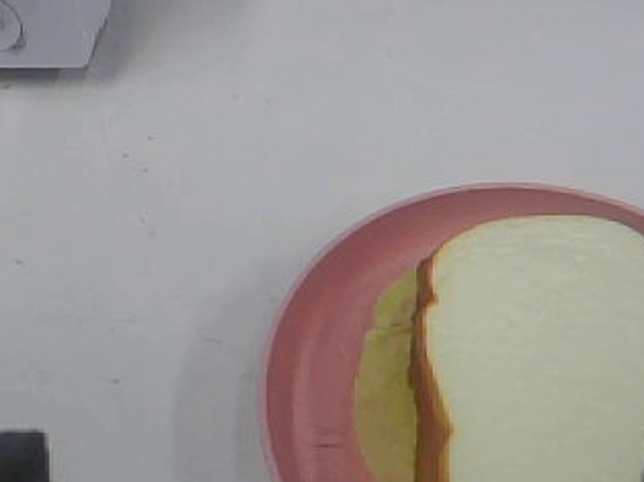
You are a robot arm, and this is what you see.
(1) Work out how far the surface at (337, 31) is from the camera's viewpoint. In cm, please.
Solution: 57.3
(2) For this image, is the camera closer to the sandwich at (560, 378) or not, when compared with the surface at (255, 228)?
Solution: Yes
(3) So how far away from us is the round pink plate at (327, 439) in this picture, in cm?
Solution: 39.5
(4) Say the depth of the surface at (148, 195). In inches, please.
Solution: 19.4
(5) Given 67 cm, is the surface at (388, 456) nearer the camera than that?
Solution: Yes
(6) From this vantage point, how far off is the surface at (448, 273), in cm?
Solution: 38.9
